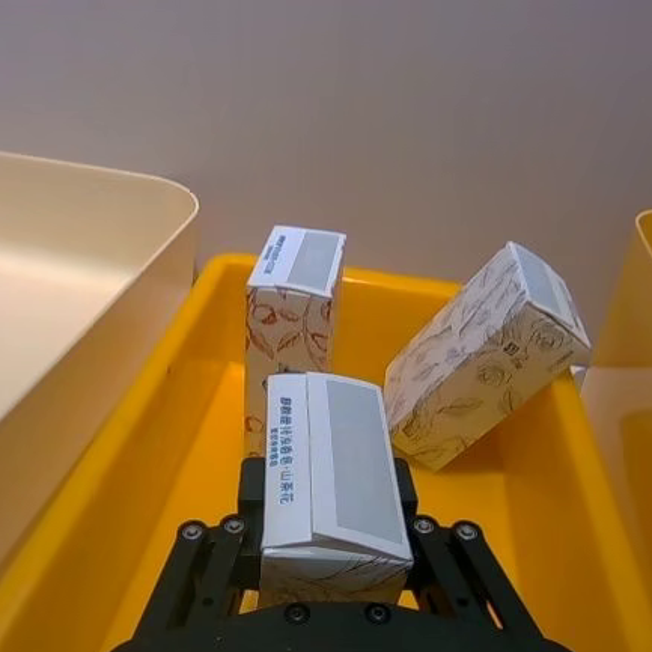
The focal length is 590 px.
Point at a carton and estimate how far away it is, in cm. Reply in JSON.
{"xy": [508, 335], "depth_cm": 24.2}
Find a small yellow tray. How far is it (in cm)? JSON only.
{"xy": [160, 467], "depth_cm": 25.0}
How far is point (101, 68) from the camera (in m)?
0.36
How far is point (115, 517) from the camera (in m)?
0.21
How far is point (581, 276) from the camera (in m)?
0.36
